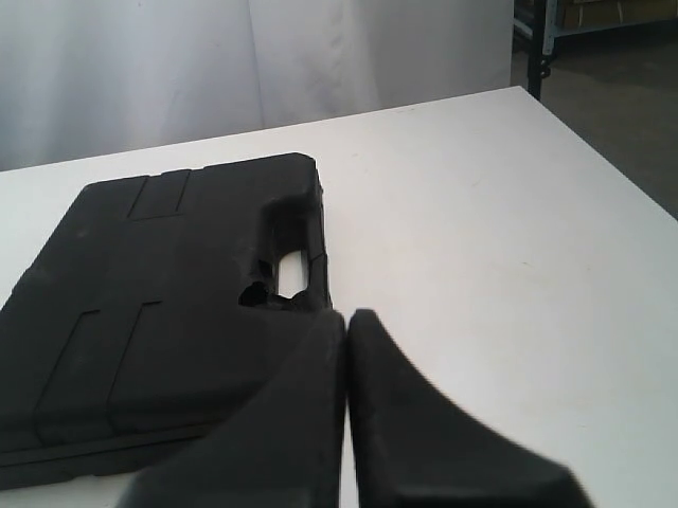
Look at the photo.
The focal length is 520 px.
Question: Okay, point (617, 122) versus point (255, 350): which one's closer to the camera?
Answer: point (255, 350)

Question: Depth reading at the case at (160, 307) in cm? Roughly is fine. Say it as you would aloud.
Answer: thirty-two centimetres

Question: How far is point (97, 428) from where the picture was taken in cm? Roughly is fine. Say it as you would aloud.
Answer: twenty-seven centimetres

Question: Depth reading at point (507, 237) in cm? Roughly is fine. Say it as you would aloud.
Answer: forty-two centimetres

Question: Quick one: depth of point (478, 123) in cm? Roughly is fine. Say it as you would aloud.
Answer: fifty-nine centimetres

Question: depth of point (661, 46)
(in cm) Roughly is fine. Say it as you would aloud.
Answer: two hundred forty-four centimetres

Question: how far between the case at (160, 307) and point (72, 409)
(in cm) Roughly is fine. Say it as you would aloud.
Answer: seven centimetres

